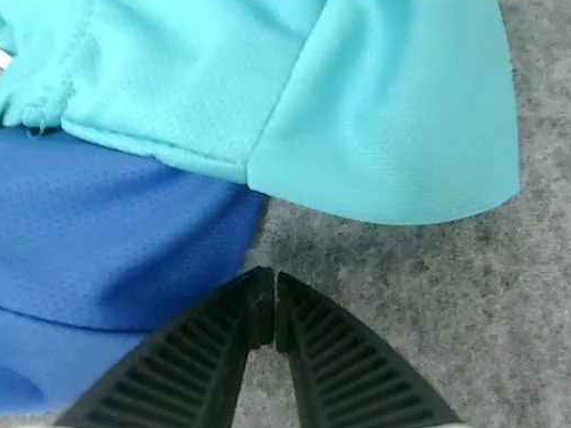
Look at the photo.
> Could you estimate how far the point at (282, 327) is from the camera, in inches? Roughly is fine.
5 in
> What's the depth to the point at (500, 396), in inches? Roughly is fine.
5 in
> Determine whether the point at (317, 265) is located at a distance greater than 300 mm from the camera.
no
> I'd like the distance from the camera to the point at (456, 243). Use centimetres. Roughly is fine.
14 cm
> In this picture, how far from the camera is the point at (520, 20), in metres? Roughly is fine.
0.14 m
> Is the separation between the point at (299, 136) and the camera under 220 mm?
yes
